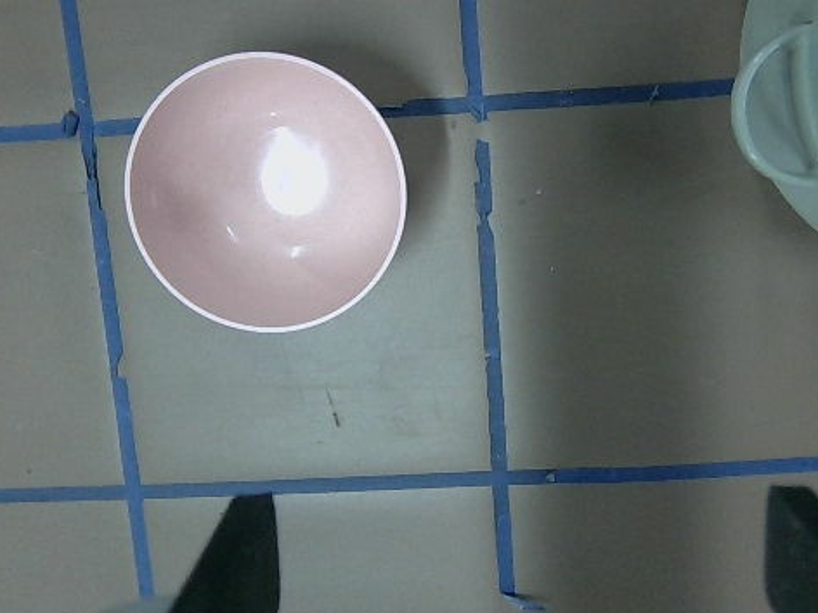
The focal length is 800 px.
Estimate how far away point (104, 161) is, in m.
0.494
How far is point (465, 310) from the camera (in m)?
0.497
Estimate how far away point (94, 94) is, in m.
0.487
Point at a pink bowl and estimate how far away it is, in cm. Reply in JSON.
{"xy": [266, 186], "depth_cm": 48.0}
